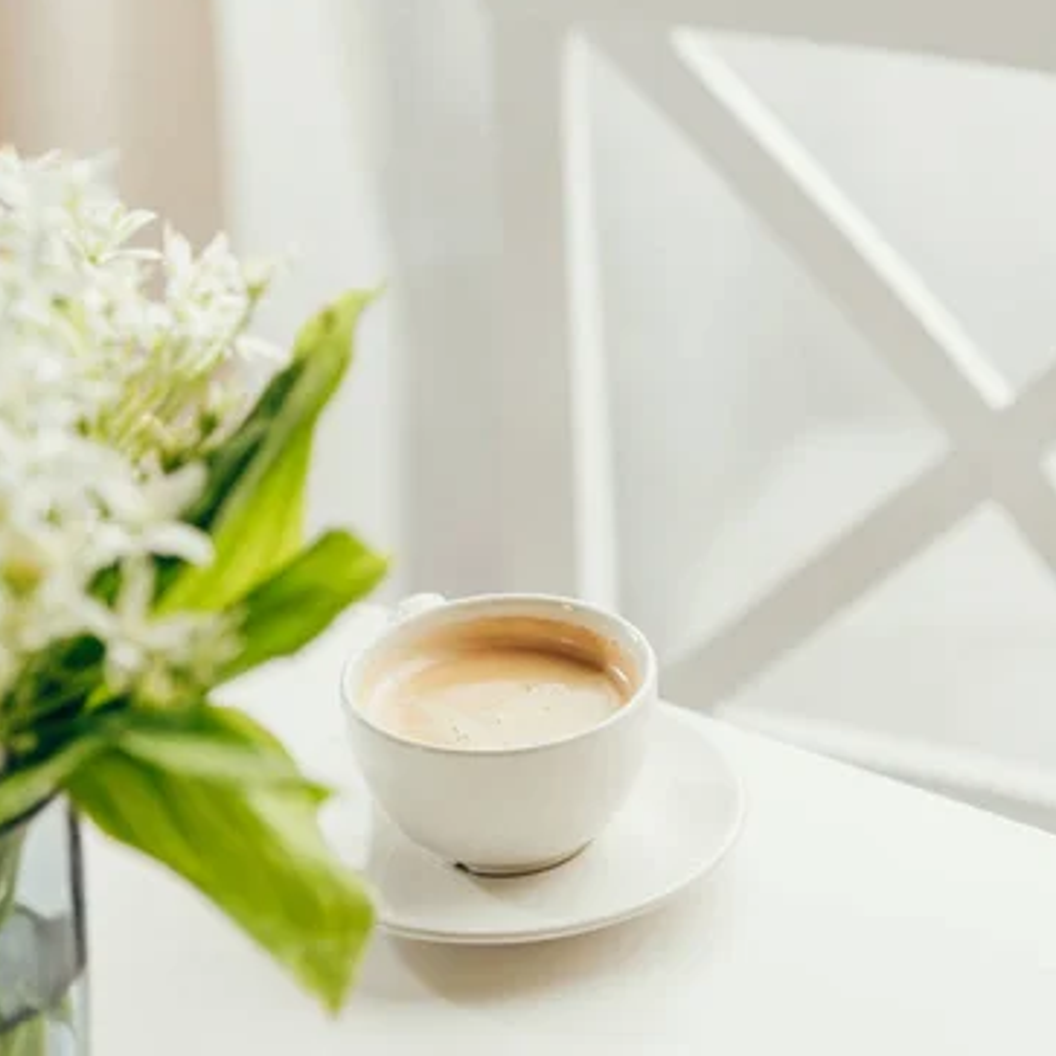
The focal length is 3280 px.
Question: which one is more distant the white coffee cup or the green leaf located at (266,469)
[1] the green leaf [2] the white coffee cup
Answer: [2]

Question: Tell me how wide the white coffee cup is.
[1] 188 mm [2] 370 mm [3] 95 mm
Answer: [3]

Question: If you measured the white saucer with a tape, what would you get along its longest side?
[1] 129 mm [2] 226 mm [3] 42 mm [4] 73 mm
Answer: [1]

Question: Quick question, how long is the cup rim located at (510,603)?
[1] 222 mm [2] 106 mm
Answer: [2]

Question: Find the distance between the cup rim located at (510,603) and the camera.
[1] 2094 mm [2] 651 mm [3] 1167 mm [4] 363 mm
Answer: [3]

Question: How far would I have to move to get from the cup rim located at (510,603) to the white saucer located at (577,888) in a straight line?
[1] 115 mm [2] 198 mm [3] 341 mm [4] 586 mm
Answer: [1]

Question: Tell me how far into the scene the white saucer sits, measured from the camera.
[1] 1105 mm [2] 696 mm [3] 1756 mm
Answer: [1]

